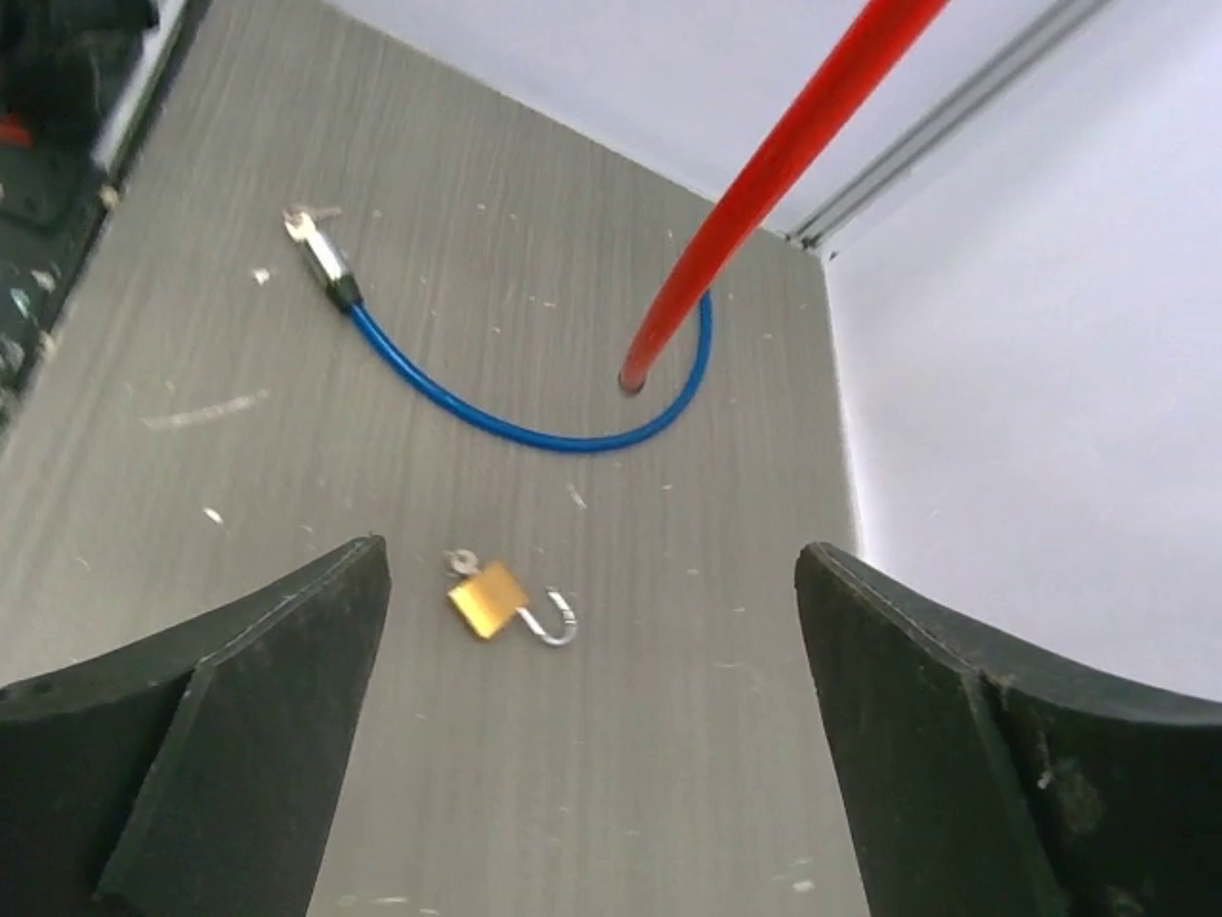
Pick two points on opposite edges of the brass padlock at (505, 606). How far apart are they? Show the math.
Physical size: about 4.5 cm
Opposite edges: (489, 639), (518, 583)
Size in pixels = sqrt((518 - 489)^2 + (639 - 583)^2) = 63 px
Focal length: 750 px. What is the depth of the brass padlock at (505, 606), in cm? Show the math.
Depth = focal length * physical size / size in pixels = 750 * 4.5 / 63 = 53.6 cm
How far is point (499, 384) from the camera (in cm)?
62.5
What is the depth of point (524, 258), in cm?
69.5
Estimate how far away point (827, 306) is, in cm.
92.9
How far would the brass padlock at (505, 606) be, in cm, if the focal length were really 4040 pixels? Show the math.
Depth = focal length * physical size / size in pixels = 4040 * 4.5 / 63 = 288.6 cm
